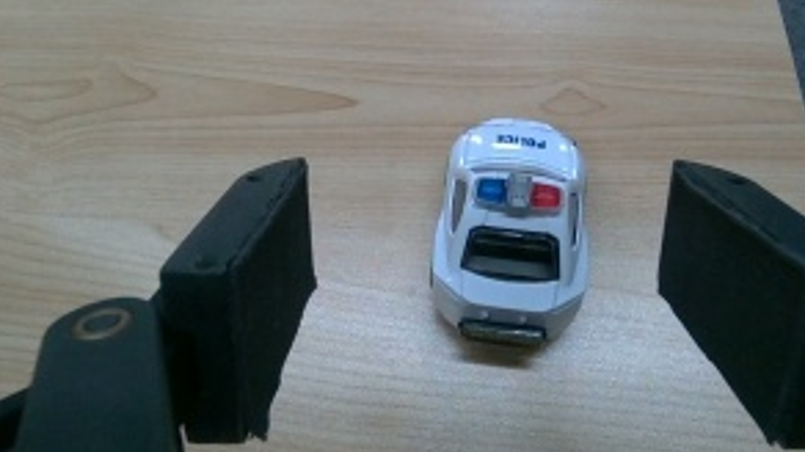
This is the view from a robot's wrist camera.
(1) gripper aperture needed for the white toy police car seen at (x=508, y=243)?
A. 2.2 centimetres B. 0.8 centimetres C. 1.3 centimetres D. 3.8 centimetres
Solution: D
